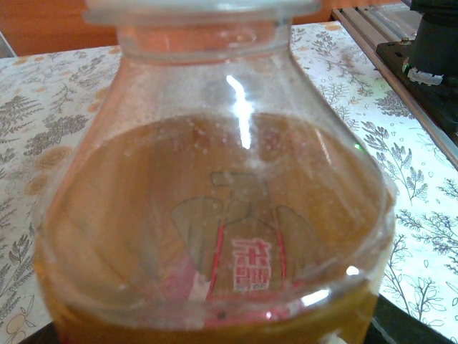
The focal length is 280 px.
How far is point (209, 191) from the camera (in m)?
0.230
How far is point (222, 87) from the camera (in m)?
0.343
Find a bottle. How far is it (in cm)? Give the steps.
Position in the image: (227, 160)
Edges: (61, 172), (381, 172)
Span in pixels = 381 − 61 = 320 px
Physical span ≈ 30.2 cm
Distance = focal length × physical span / span in pixels = 280 × 30.2 / 320 = 26.4 cm
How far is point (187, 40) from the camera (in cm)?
37.0
